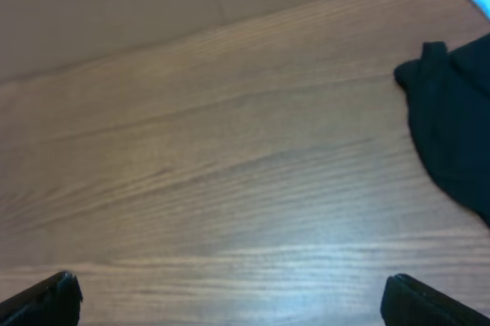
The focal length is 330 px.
Prompt: How far forward along the tool axis does the cloth at pixel [480, 87] sit relative to the gripper's fingertips? No need to be exact.
Response: roughly 303 millimeters

Prompt: Which horizontal and vertical shift centers the end effector on the cloth at pixel [480, 87]? No need to be exact.
Response: 281 millimeters to the right, 6 millimeters up

